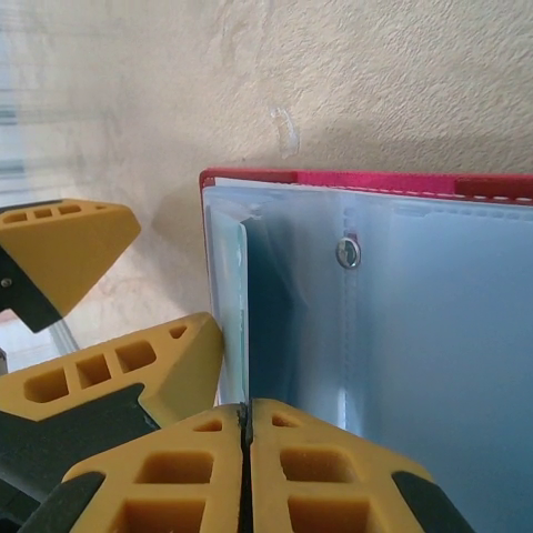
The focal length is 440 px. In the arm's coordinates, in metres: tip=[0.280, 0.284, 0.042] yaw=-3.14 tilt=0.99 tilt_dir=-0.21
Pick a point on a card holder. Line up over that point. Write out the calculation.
Card holder: pixel (515, 366)
Going straight down, the gripper lands at: (341, 382)
Gap right in the image: about 0.038 m
Gap up in the image: about 0.023 m
Image right, in the arm's axes = (cos(yaw), sin(yaw)) = (cos(-3.14), sin(-3.14)) = (-1.000, -0.002)
Image up, in the arm's axes = (-sin(yaw), cos(yaw)) = (0.002, -1.000)
Move = gap right * image right + gap up * image up = 0.038 * (-1.000, -0.002) + 0.023 * (0.002, -1.000) = (-0.038, -0.023) m
Target = tip + move = (0.280, 0.284) + (-0.038, -0.023) = (0.242, 0.261) m
Distance to move = sqrt((-0.038)^2 + (-0.023)^2) = 0.044 m
Lined up already (within 0.02 m)? 0.044 >= 0.02, so no
